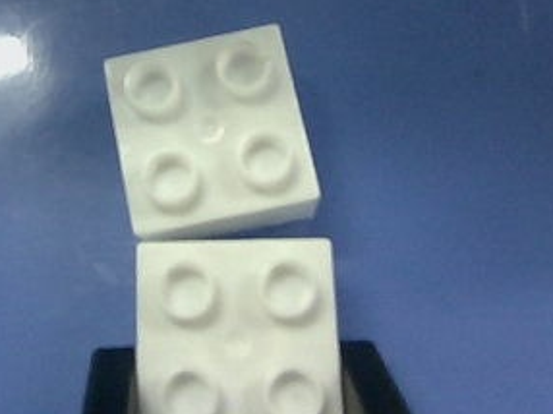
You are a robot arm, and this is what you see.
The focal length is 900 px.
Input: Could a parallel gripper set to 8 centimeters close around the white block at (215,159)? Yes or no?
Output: yes
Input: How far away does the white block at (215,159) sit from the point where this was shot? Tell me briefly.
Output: The white block at (215,159) sits 15 centimeters from the camera.
